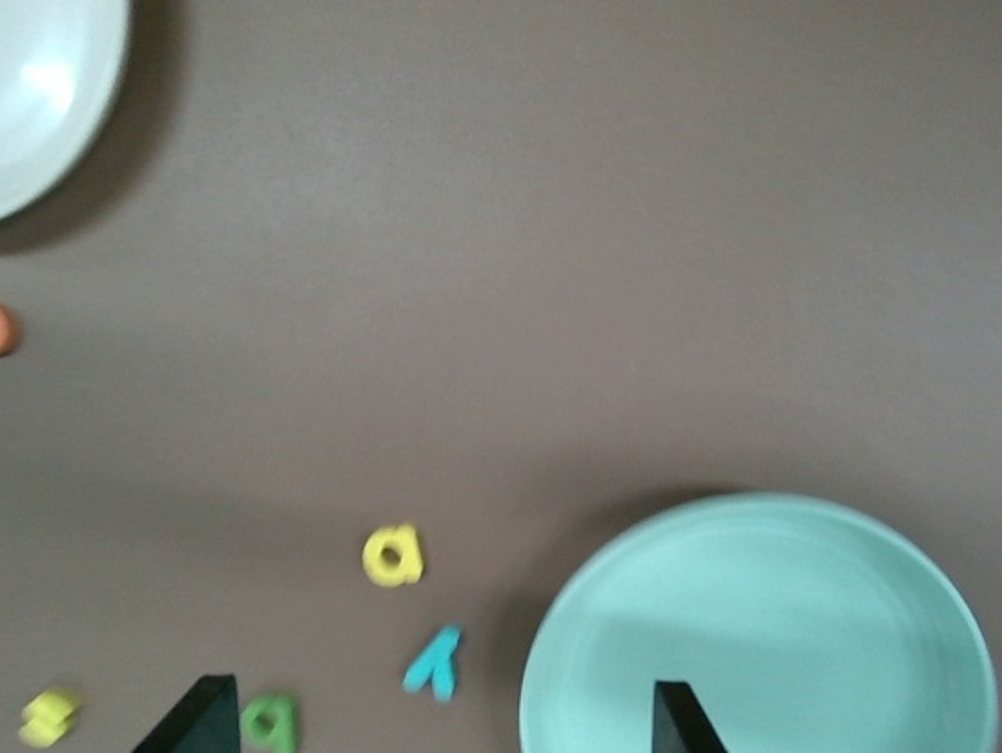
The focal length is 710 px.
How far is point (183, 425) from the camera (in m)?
0.33
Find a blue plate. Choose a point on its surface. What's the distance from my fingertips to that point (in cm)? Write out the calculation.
Where the fingertips would meet: at (451, 697), depth: about 16.4 cm
Blue plate: at (835, 660), depth: about 31.5 cm
Forward = object depth - fingertip depth = 31.5 - 16.4 = 15.1 cm
Right of the fingertips: about 16.2 cm
Down from the fingertips: about 3.9 cm
Total distance = sqrt(forward^2 + right^2 + down^2) = sqrt(15.1^2 + 16.2^2 + 3.9^2) = 22.5 cm
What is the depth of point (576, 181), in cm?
29.6
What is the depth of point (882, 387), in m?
0.30
